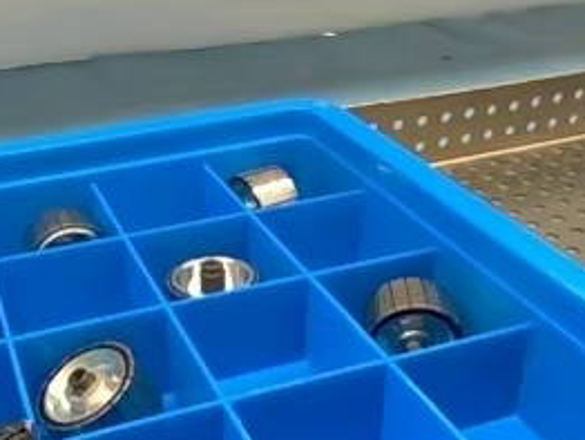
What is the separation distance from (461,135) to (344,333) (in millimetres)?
255

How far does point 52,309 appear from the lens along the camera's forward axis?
0.312 m

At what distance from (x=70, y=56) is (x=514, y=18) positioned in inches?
13.72

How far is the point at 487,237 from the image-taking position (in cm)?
29.0

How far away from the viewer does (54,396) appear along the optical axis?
0.827 feet

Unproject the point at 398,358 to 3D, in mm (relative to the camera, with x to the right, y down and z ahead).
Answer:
(31, 41, 254)

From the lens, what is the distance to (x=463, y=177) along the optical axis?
19.05 inches

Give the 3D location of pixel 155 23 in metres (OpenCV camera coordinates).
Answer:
(-0.100, -0.142, 0.649)

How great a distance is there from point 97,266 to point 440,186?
12.8 cm

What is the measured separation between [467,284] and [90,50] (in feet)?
1.388

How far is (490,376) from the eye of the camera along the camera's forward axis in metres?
0.270

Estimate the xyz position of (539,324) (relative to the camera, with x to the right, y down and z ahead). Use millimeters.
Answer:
(75, 32, 266)

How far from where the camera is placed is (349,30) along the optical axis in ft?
2.373

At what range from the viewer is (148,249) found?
32.1 cm

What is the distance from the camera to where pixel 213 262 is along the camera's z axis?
1.046ft

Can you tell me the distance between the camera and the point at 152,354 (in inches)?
10.85
